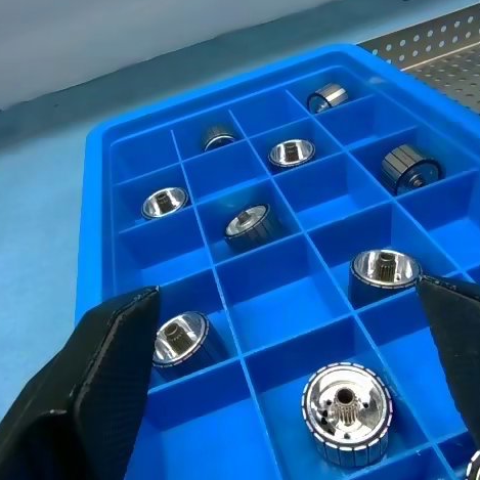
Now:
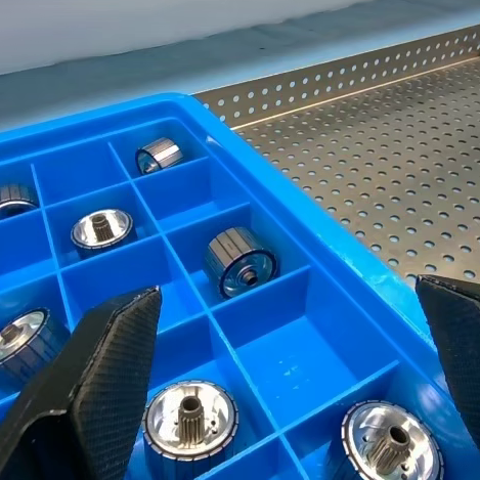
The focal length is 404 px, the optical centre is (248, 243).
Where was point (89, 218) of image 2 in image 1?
[282, 145]
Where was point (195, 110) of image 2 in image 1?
[362, 56]
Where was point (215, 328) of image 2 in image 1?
[399, 209]
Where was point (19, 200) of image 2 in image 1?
[226, 134]
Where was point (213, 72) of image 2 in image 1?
[358, 28]
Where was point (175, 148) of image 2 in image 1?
[342, 91]
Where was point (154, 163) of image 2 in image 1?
[324, 104]
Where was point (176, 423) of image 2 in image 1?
[375, 269]
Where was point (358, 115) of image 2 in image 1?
out of view
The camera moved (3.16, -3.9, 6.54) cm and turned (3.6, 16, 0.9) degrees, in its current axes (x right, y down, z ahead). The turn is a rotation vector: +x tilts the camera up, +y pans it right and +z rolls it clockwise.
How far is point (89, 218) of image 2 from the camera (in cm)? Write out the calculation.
Match in image 1: (282, 145)
Lens distortion: small
With the camera's turn undone = (282, 145) rotated by (-3.6, -16, -0.9) degrees = (167, 171)
Parallax in x = 167 - 89 = 78 px
Pixels from centre = 167 - 248 = -81 px
Depth = (focal length × move right - pixels from centre × move ahead) / parallax = (404 × 3.16 - (-81) × 6.54) / 78 = (1276.64 - (-529.74)) / 78 = 1806.38 / 78 = 23.2 cm
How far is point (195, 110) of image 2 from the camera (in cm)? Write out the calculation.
Match in image 1: (362, 56)
Lens distortion: small
With the camera's turn undone = (362, 56) rotated by (-3.6, -16, -0.9) degrees = (242, 91)
Parallax in x = 242 - 195 = 47 px
Pixels from centre = 242 - 248 = -6 px
Depth = (focal length × move right - pixels from centre × move ahead) / parallax = (404 × 3.16 - (-6) × 6.54) / 47 = (1276.64 - (-39.24)) / 47 = 1315.88 / 47 = 28.0 cm
